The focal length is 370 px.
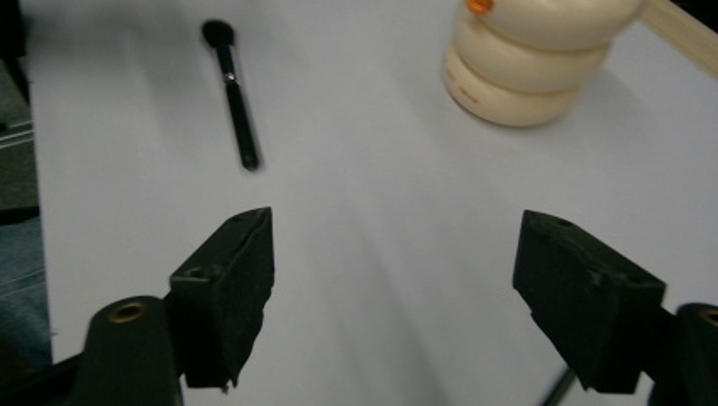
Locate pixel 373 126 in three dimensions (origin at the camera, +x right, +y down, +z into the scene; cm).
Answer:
(1.1, -5.6, 26.9)

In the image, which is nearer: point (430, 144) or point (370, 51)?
point (430, 144)

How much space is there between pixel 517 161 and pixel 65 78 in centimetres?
34.8

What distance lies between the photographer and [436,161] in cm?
25.5

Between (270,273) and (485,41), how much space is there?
20.1 cm

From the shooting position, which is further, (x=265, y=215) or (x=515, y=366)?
(x=515, y=366)

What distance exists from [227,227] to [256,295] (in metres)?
0.018

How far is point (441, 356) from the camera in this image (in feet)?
0.636

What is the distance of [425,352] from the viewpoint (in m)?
0.195

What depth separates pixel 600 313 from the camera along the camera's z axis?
0.070 metres

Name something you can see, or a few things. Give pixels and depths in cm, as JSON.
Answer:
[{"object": "holder", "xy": [529, 58], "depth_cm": 21.4}, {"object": "brush", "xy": [236, 93], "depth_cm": 27.3}]

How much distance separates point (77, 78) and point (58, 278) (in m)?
0.167

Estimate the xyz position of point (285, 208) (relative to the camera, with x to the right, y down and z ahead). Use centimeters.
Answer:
(-4.7, 0.4, 23.5)

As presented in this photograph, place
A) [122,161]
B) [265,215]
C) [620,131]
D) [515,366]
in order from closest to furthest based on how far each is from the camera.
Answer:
[265,215] < [515,366] < [122,161] < [620,131]

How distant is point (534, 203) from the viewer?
240mm

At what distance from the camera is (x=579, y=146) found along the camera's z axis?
0.866 feet

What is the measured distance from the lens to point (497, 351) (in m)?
0.196

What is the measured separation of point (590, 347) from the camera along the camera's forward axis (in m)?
0.072
